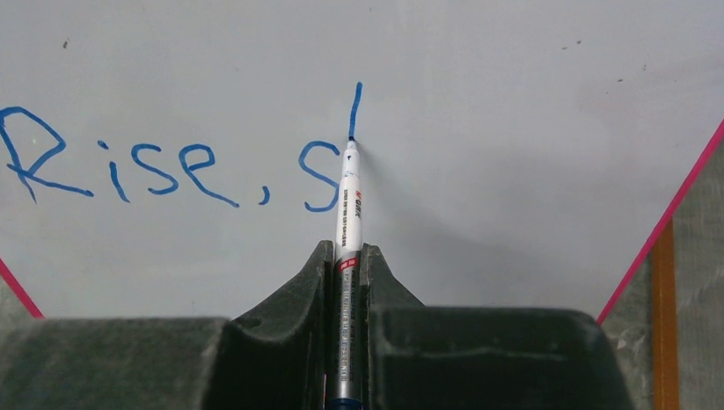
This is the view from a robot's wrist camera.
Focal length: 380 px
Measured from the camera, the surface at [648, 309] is 37.0 cm away.
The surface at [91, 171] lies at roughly 19.6 cm from the camera.
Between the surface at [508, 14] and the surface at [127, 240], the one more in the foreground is the surface at [508, 14].
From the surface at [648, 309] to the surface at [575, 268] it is 17.6 cm.
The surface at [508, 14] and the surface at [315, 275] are 14.1 cm apart.
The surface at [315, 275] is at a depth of 10.9 cm.
